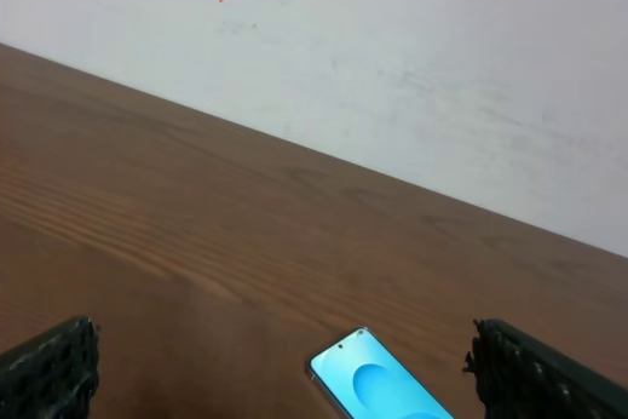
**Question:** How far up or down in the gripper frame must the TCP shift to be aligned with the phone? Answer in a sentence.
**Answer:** Relative to where the jaws point in the wrist view, the phone is 17.0 centimetres down.

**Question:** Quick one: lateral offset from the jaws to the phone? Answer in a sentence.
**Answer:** The horizontal offset in the image from the tool tip to the phone is 6.4 centimetres to the right.

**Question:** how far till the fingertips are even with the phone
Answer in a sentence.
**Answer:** The remaining forward travel before the fingers are even with the phone is 12.2 centimetres.

